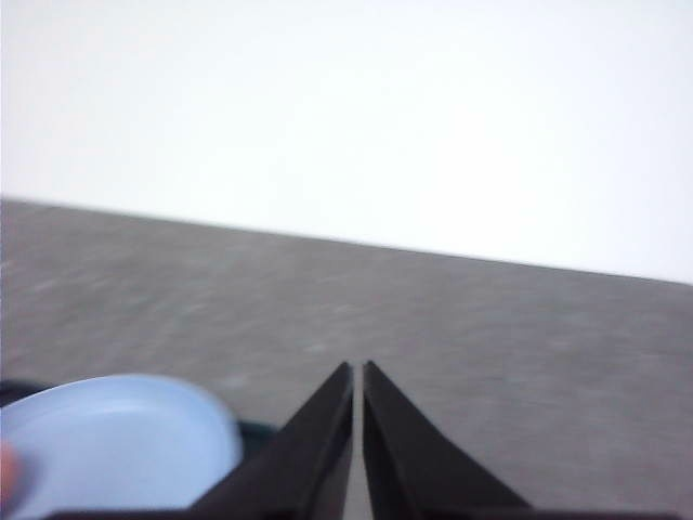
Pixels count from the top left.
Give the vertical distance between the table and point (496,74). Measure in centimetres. 26.2 centimeters
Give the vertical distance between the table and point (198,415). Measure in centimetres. 2.3 centimeters
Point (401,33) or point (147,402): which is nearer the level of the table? point (147,402)
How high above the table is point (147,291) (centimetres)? 0.0 centimeters
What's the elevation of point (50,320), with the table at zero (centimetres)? 0.0 centimeters
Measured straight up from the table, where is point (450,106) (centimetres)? 21.6 centimeters
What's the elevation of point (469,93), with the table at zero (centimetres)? 23.5 centimeters
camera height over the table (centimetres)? 31.8 centimeters
